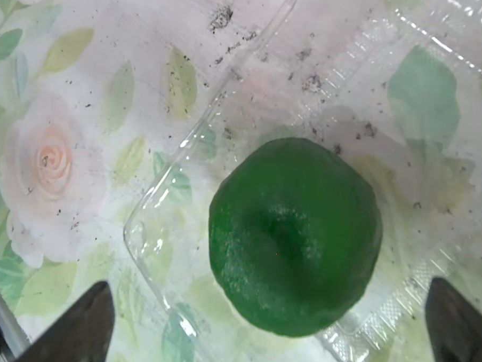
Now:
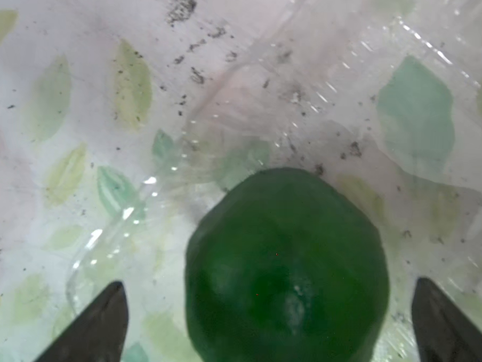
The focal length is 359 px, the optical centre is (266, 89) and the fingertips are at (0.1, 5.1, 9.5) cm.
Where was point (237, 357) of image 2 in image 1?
[255, 282]
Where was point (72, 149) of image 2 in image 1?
[134, 138]
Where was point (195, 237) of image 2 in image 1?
[215, 198]
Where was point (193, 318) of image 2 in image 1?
[216, 261]
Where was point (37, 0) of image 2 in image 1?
[109, 19]
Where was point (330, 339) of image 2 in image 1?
[330, 270]
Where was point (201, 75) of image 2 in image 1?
[237, 72]
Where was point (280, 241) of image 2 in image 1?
[283, 195]
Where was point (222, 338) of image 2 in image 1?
[239, 273]
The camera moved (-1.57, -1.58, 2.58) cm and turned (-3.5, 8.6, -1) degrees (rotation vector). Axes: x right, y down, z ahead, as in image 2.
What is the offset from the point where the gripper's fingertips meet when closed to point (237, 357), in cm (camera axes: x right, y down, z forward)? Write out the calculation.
Match in image 1: (255, 282)
Lens distortion: small
With the camera's turn undone = (255, 282) rotated by (3.5, -8.6, 1) degrees = (198, 257)
Shift in y = 257 - 357 = -100 px
Pixels from centre = 257 - 89 = 168 px
Depth = (focal length · move down - pixels from centre · move ahead) / shift = (359 · (-1.58) - 168 · 2.58) / (-100) = (-567.22 - 433.44) / (-100) = -1000.66 / (-100) = 10.0 cm
Right of the camera ≈ -0.8 cm
Down from the camera ≈ 7.0 cm
From the fingertips = (right, down, depth) - fingertips = (-0.8, 7.0, 10.0) - (0.1, 5.1, 9.5) = (-0.9, 1.9, 0.5) cm
Would the fingertips close on that exact spot? no
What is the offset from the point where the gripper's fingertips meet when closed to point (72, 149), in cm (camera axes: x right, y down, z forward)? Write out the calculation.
Match in image 1: (134, 138)
Lens distortion: small
With the camera's turn undone = (134, 138) rotated by (3.5, -8.6, 1) degrees = (69, 116)
Shift in y = 116 - 149 = -33 px
Pixels from centre = 116 - 89 = 27 px
Depth = (focal length · move down - pixels from centre · move ahead) / shift = (359 · (-1.58) - 27 · 2.58) / (-33) = (-567.22 - 69.66) / (-33) = -636.88 / (-33) = 19.3 cm
Right of the camera ≈ -10.5 cm
Down from the camera ≈ 3.0 cm
From the fingertips = (right, down, depth) - fingertips = (-10.5, 3.0, 19.3) - (0.1, 5.1, 9.5) = (-10.6, -2.1, 9.8) cm
Would the fingertips close on that exact spot? no
